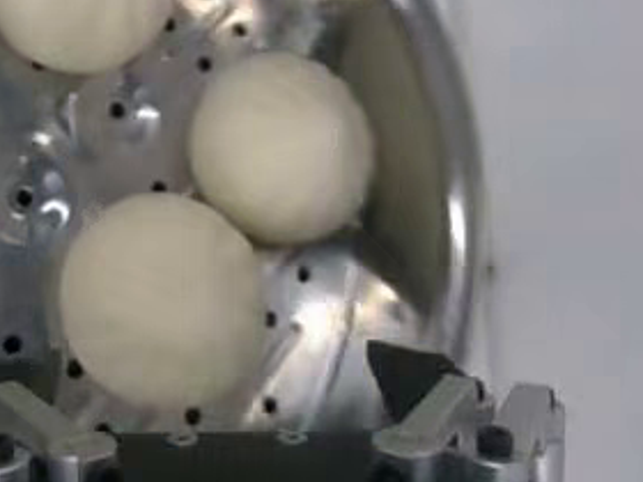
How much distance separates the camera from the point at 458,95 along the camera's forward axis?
28.7cm

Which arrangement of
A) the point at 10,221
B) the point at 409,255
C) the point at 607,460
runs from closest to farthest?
1. the point at 10,221
2. the point at 409,255
3. the point at 607,460

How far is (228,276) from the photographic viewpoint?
9.58 inches

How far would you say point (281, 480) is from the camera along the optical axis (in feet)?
0.512

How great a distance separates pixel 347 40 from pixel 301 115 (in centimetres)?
4.7

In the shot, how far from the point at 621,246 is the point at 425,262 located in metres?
0.237

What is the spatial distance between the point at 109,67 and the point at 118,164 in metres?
0.037

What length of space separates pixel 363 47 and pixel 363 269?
3.45 inches

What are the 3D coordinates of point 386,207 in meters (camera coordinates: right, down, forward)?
(0.024, -0.013, 0.302)

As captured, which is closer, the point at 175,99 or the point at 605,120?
the point at 175,99

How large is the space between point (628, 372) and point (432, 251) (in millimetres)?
234

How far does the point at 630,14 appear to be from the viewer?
18.84 inches

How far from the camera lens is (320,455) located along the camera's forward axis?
166mm

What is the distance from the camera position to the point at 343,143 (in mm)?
281

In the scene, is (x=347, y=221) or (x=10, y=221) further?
(x=347, y=221)

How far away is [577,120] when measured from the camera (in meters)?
0.507

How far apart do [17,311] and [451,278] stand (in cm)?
15.3

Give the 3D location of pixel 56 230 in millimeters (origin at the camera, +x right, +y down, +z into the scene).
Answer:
(-99, -4, 270)

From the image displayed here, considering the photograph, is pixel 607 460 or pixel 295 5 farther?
pixel 607 460

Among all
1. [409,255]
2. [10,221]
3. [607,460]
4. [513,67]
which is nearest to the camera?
[10,221]

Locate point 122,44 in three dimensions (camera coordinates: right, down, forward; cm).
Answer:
(-7.4, -7.3, 26.9)

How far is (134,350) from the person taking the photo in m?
0.231

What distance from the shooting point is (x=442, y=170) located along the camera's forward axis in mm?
285
